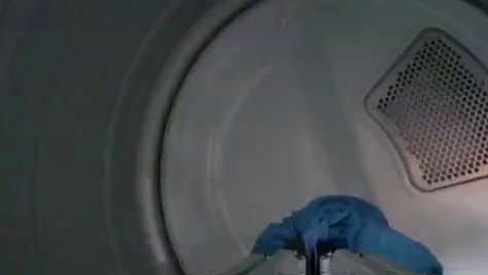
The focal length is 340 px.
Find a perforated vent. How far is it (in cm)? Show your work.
Position in the image: (448, 112)
Endpoints: (404, 53), (483, 177)
Size in pixels = sqrt((483 - 404)**2 + (177 - 53)**2) = 147 px
True size ~ 21.3 cm
Depth = focal length * true size / size in pixels = 340 * 21.3 / 147 = 49.3 cm
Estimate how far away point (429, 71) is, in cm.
49.9
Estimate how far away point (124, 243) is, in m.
0.464
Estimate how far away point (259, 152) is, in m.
0.543
